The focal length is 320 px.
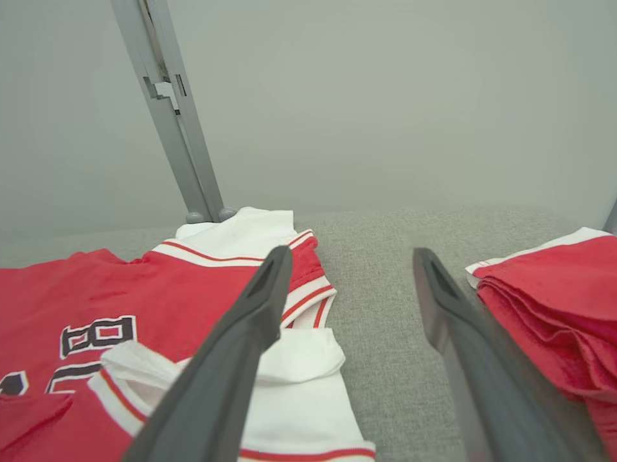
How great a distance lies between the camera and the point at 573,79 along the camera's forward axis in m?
0.544

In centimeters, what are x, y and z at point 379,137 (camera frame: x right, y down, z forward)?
(13.9, -18.2, 60.4)

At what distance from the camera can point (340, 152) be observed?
620 mm

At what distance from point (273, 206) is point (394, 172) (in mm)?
267

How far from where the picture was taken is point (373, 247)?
30.3 cm

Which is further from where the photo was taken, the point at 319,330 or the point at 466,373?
the point at 319,330

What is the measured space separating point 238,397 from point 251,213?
291mm

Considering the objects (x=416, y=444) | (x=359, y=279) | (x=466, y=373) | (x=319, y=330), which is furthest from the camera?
(x=359, y=279)

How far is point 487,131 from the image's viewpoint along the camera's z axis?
1.960 feet

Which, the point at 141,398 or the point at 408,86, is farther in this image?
the point at 408,86

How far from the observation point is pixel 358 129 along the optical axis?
23.45 inches

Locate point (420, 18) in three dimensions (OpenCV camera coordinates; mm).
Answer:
(183, -351, 495)

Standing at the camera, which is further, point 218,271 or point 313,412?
point 218,271

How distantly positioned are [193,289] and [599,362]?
9.97 inches

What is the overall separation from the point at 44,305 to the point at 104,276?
5.5 centimetres

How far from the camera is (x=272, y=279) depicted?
0.090 metres

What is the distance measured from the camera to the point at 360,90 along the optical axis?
0.557 metres

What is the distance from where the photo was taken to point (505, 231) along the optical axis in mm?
312

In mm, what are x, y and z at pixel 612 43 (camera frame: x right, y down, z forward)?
(564, -352, 509)

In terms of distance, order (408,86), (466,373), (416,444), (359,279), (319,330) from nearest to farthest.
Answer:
(466,373)
(416,444)
(319,330)
(359,279)
(408,86)

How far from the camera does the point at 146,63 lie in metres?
0.535

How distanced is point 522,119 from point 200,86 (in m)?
0.610

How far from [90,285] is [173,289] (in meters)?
0.067
